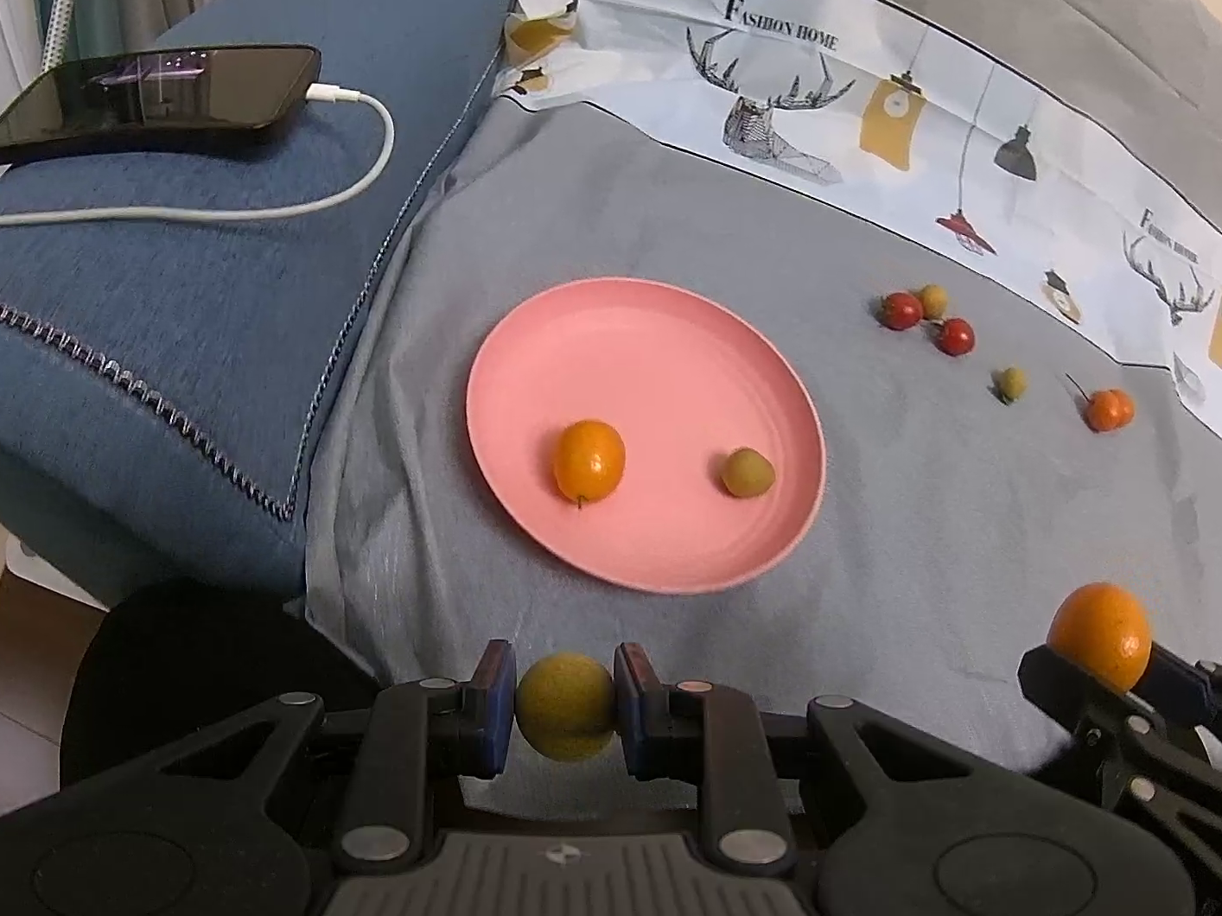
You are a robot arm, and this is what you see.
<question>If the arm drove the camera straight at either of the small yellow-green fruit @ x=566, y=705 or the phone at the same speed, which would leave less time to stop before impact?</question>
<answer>the small yellow-green fruit</answer>
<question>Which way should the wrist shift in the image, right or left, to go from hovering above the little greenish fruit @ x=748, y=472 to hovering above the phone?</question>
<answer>left</answer>
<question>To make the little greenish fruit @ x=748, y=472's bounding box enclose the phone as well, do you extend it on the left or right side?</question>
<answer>left</answer>
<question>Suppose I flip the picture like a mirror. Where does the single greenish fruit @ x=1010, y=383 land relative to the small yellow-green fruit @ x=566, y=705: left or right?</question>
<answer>left</answer>
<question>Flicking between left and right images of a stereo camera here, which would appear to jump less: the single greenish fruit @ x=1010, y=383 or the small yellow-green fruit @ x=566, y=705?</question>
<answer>the single greenish fruit</answer>
